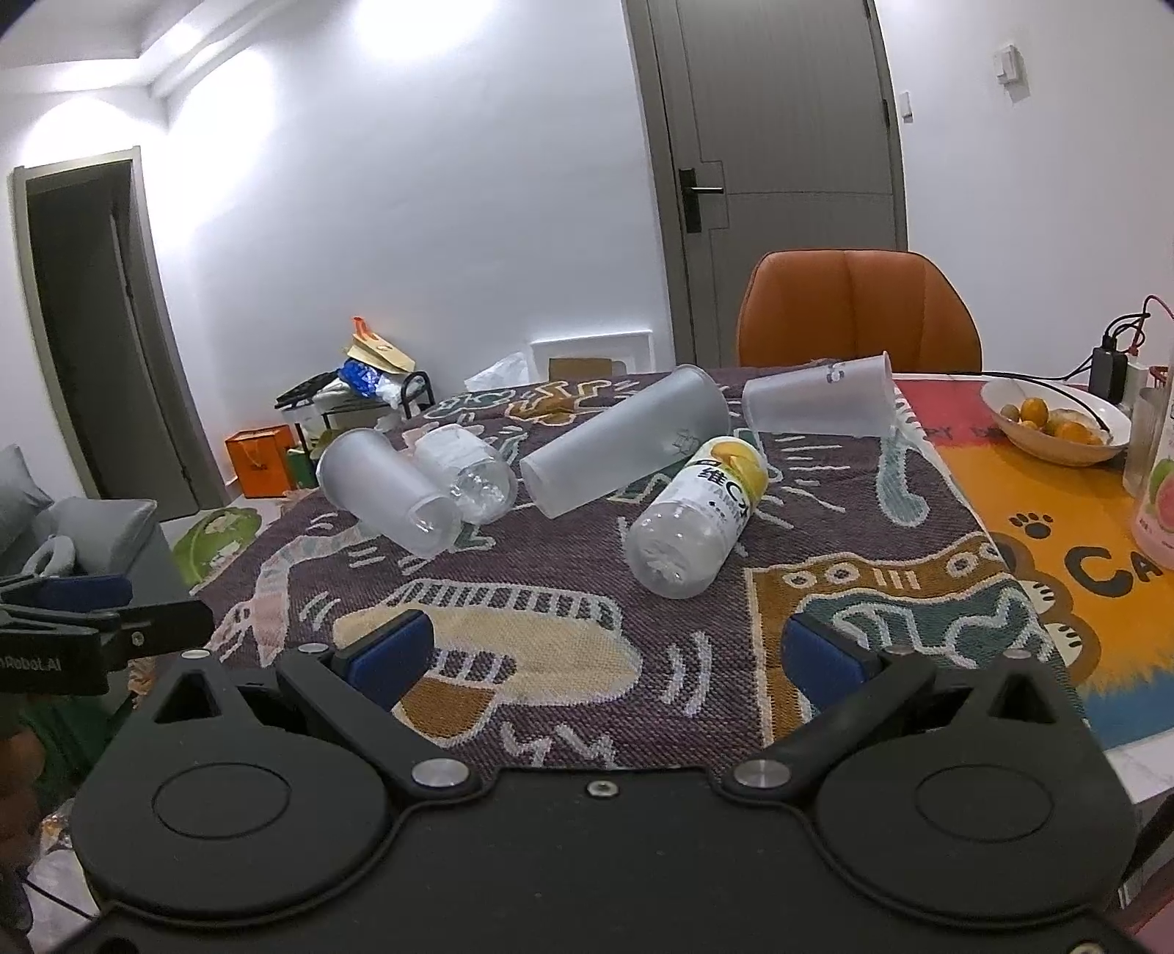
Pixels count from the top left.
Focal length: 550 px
width (the yellow-capped bottle): 5.7 centimetres
camera-nearest of the yellow-capped bottle and the fruit bowl: the yellow-capped bottle
point-to-point distance the fruit bowl near [1056, 423]–the yellow-capped bottle near [698, 524]: 44.9 centimetres
